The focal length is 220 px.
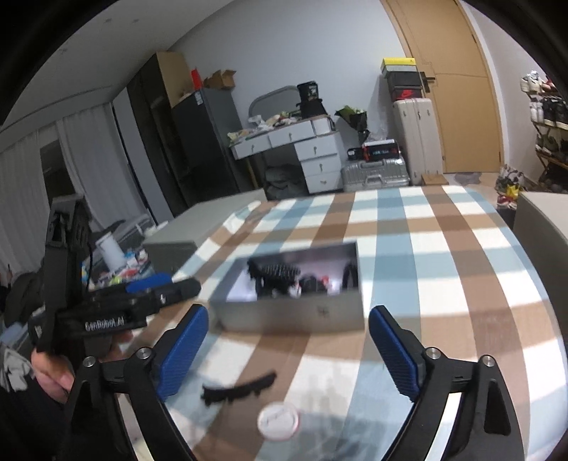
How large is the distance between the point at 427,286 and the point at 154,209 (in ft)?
11.13

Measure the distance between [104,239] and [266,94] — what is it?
196.2 cm

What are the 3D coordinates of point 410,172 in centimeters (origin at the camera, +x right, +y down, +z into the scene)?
(91.3, -55.4, 140.5)

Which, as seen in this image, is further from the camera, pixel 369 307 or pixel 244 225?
pixel 244 225

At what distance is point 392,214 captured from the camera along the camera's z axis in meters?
0.43

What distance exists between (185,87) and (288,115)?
1448 millimetres

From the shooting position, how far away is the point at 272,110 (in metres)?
1.89

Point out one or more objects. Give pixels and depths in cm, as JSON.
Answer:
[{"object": "badge", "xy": [278, 420], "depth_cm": 15.7}, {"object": "clip", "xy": [238, 390], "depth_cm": 19.1}]

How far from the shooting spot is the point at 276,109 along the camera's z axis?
1.88m

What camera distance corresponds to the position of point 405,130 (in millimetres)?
1248

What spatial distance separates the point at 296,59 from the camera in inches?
61.35

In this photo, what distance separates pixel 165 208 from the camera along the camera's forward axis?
269.5 cm

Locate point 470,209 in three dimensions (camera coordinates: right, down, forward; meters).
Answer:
(0.387, -0.079, 0.347)

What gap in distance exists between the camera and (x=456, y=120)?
4.417 ft

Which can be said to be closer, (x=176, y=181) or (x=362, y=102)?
(x=362, y=102)

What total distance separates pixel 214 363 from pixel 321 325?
5.70 inches

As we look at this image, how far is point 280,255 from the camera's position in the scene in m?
0.31

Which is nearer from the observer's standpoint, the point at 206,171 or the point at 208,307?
the point at 208,307
